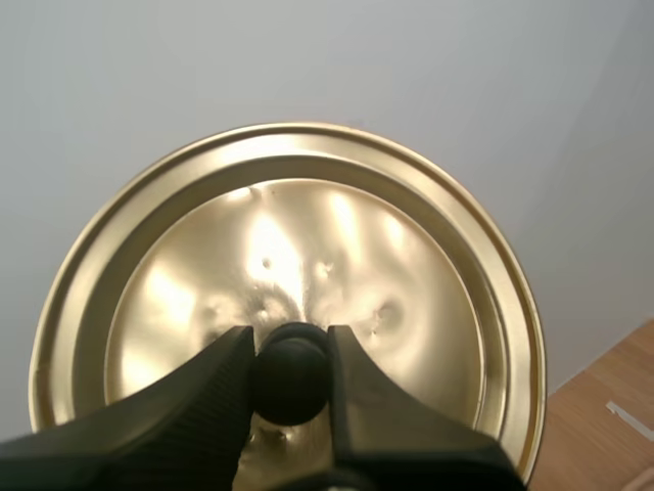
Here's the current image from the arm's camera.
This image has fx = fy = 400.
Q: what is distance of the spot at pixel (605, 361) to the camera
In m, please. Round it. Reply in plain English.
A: The spot at pixel (605, 361) lies at roughly 0.61 m from the camera.
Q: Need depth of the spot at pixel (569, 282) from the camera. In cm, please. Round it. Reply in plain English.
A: In this image, the depth of the spot at pixel (569, 282) is roughly 53 cm.
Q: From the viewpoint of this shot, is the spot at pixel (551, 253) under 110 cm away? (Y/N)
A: Y
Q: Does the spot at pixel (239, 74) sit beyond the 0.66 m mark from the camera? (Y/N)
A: N
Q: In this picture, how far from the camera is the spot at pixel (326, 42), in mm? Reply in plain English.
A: Along the camera's viewing axis, the spot at pixel (326, 42) is 336 mm out.
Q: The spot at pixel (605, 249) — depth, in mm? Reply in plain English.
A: From where the picture was taken, the spot at pixel (605, 249) is about 533 mm away.
